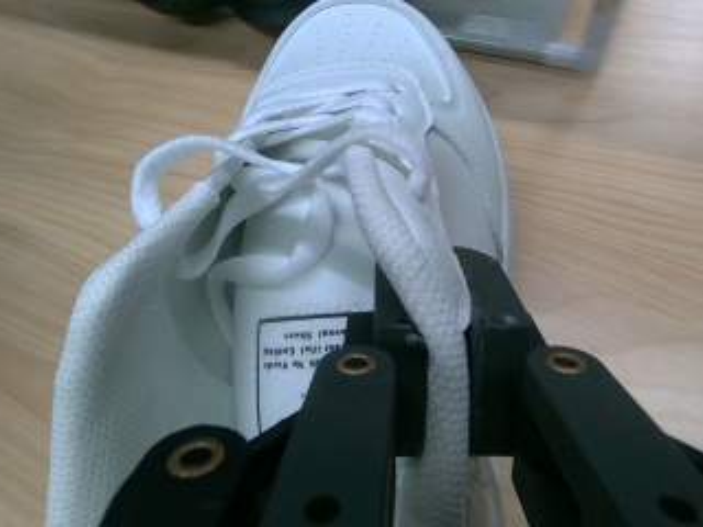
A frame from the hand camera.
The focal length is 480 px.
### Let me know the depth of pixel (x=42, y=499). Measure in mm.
It's 218mm away.

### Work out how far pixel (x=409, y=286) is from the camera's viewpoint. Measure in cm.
Close to 8.2cm.

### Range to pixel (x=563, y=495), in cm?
6.1cm, roughly.

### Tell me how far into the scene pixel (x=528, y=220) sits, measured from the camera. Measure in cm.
Estimated at 21.0cm.

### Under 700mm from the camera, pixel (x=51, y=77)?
Yes.

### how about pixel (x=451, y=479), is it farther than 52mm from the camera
Yes.

